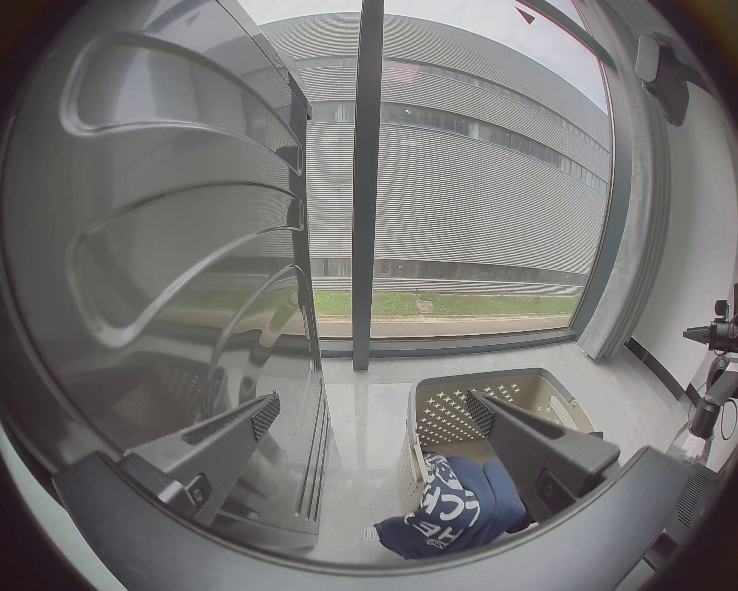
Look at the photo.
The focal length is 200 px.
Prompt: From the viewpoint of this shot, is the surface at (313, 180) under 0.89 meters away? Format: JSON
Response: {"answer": true}

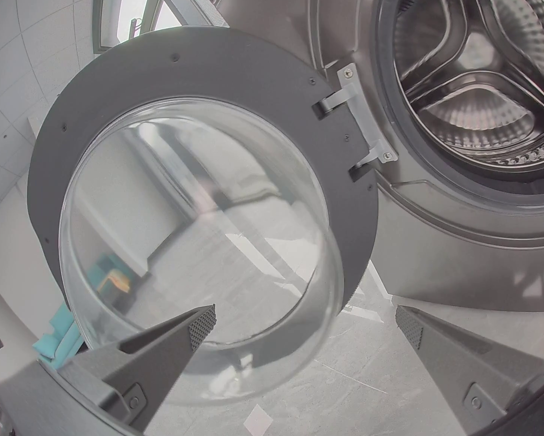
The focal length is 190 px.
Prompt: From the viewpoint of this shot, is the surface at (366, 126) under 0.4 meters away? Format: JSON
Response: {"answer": true}

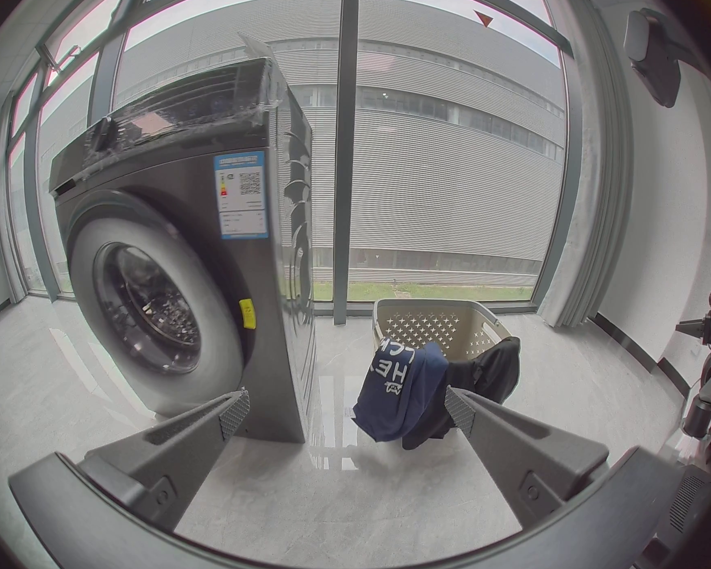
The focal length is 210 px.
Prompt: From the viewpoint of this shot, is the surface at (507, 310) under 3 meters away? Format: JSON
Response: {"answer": true}

